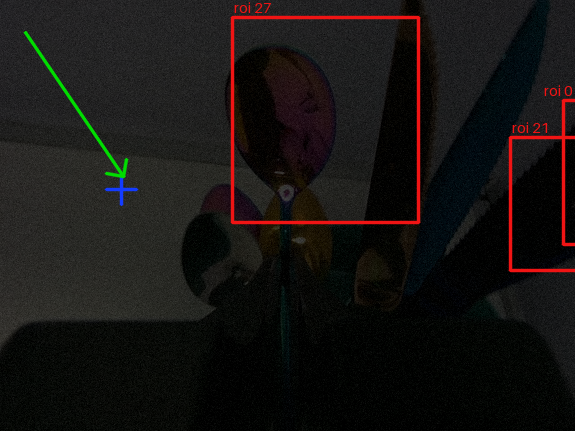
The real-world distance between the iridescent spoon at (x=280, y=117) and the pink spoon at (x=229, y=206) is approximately 53 millimetres.
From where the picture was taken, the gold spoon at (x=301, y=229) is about 146 millimetres away.
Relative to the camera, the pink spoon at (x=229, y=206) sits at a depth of 161 millimetres.
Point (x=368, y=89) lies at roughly 293 millimetres from the camera.
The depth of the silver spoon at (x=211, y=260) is 153 millimetres.
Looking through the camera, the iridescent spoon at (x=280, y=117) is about 126 millimetres away.
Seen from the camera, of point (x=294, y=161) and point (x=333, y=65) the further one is point (x=333, y=65).
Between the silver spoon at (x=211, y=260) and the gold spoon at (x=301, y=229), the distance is 41 millimetres.
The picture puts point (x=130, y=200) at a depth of 292 millimetres.
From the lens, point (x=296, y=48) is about 263 millimetres away.
